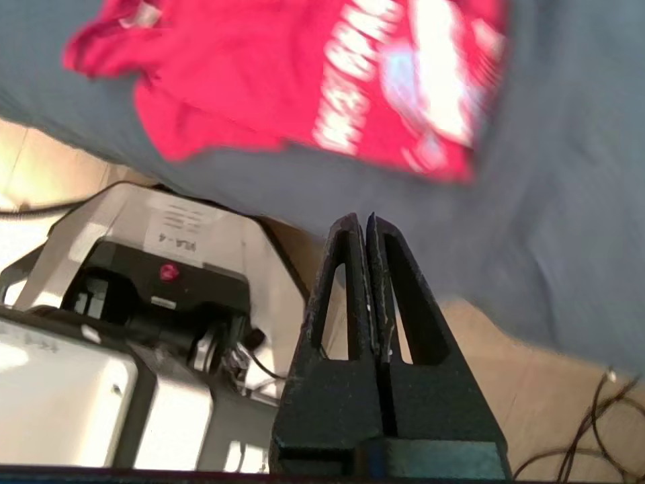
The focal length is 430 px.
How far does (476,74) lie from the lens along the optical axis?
0.300 metres

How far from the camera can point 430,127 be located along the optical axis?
0.307 m

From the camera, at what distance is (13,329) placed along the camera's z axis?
0.405 meters

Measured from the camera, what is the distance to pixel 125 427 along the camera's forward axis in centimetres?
39.1

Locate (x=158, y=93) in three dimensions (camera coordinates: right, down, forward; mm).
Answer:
(-136, -123, 358)

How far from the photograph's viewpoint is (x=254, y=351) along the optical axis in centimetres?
74.8

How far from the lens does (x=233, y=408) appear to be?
0.403 m

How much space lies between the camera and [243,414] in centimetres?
40.7

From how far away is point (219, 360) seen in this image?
2.456 ft

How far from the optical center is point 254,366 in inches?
28.28
